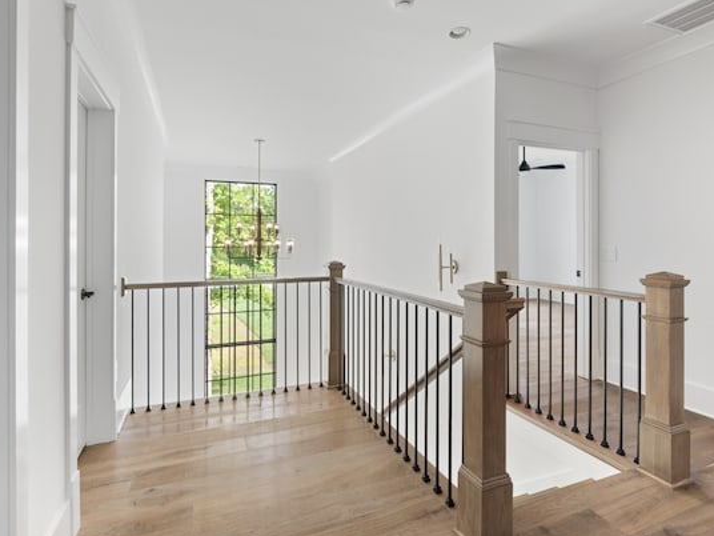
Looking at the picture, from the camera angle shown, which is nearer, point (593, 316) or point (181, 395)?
point (593, 316)

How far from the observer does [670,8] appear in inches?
103

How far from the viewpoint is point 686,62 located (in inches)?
118

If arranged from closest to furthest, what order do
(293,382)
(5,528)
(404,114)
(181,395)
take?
(5,528), (404,114), (181,395), (293,382)

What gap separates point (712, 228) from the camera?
9.37 feet

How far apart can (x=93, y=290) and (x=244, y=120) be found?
3.08 meters

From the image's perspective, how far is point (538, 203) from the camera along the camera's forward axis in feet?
25.7

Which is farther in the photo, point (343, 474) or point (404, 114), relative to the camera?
point (404, 114)

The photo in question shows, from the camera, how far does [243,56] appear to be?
334cm

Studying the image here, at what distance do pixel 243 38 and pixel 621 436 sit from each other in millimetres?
3451

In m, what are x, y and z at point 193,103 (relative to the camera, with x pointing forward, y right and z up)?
(4.37, -1.63, 1.65)

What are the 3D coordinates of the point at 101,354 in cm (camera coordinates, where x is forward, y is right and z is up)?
(246, -144, -48)

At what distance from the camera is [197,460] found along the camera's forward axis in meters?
2.34

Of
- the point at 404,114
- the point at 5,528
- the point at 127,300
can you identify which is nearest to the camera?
the point at 5,528

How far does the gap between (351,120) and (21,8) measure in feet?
13.0

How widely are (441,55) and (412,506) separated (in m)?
3.05

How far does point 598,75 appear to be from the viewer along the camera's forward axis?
357cm

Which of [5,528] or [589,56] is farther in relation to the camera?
[589,56]

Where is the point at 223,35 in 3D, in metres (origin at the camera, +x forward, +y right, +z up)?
(3.02, -0.92, 1.61)

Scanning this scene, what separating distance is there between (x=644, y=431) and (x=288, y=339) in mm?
6241

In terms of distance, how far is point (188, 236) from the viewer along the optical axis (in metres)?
7.26

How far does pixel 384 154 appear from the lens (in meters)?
5.24

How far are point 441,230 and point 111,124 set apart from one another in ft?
9.00
